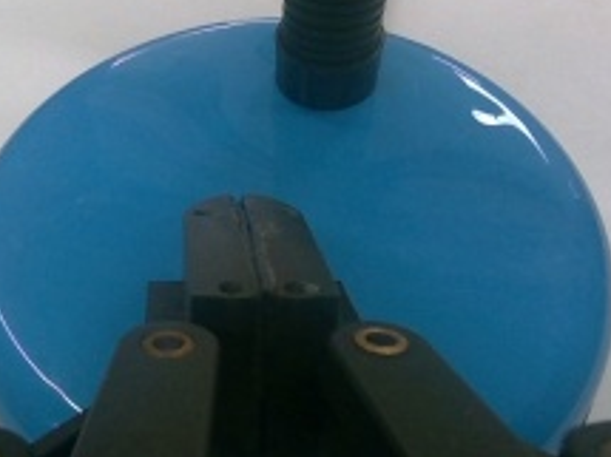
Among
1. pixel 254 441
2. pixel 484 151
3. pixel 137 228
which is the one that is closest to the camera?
pixel 254 441

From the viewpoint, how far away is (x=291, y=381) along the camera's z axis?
0.08 meters

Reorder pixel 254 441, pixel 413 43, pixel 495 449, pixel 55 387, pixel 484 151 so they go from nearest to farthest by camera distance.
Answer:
pixel 495 449 < pixel 254 441 < pixel 55 387 < pixel 484 151 < pixel 413 43

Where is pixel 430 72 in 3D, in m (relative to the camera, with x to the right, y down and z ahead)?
(0.029, -0.038, 0.158)

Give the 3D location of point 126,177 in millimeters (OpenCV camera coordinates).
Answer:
(-39, -11, 130)

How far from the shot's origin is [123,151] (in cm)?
13.5

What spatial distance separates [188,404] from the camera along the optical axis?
0.06 meters

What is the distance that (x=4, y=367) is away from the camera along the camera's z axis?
105 millimetres

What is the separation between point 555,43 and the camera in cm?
21.1

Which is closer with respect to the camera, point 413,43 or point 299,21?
point 299,21

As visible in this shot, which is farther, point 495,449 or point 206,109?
point 206,109

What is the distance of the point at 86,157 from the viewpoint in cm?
13.3

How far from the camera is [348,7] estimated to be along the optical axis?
0.13m

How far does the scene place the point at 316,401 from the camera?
0.266ft

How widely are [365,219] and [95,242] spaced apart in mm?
55

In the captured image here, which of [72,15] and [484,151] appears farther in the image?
[72,15]

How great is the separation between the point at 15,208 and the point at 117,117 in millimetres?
33

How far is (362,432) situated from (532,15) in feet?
0.63

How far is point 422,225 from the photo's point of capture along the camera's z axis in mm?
129

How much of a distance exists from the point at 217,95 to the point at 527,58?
0.11 metres

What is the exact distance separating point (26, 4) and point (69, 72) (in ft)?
0.15

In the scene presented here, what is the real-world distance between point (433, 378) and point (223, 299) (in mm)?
26

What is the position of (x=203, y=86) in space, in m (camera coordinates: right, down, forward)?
(-0.025, -0.034, 0.149)
